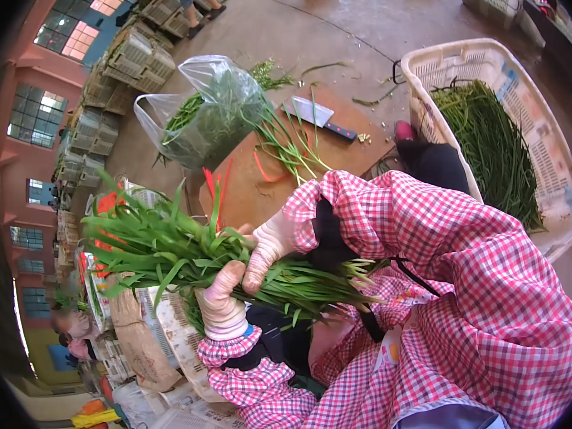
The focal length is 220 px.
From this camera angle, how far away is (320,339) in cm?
42.0

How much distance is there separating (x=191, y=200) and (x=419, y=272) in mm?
1357

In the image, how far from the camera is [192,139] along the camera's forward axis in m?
0.864

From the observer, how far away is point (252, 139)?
73.8 cm

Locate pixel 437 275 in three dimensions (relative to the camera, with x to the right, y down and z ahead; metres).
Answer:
(0.180, 0.074, 0.210)

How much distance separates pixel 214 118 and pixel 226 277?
2.609 feet

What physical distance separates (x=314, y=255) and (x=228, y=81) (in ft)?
2.536

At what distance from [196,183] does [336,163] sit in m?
1.083

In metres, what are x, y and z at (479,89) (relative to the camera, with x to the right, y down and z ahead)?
(0.707, -0.458, 0.467)

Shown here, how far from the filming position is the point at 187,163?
3.268 ft

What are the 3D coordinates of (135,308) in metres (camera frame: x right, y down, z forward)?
(-0.837, 0.524, 0.927)

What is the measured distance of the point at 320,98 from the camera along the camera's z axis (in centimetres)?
64.6

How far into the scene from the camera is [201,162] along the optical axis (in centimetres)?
97.1

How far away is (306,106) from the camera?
0.645 meters

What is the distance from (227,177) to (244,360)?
62.3 centimetres

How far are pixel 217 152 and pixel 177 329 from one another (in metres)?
0.851

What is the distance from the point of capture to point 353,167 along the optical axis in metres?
0.559

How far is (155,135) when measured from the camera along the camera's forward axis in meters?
0.913
